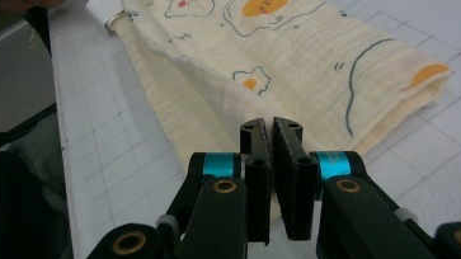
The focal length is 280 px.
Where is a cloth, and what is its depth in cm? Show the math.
Pixel: (247, 52)
Endpoints: (139, 74), (448, 74)
Size in the image = 448 - 139 = 309 px
Real size ≈ 20.5 cm
Distance = focal length * real size / size in the image = 280 * 20.5 / 309 = 18.6 cm
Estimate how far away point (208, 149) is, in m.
0.162
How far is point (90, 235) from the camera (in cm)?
15.5
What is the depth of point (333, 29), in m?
0.177
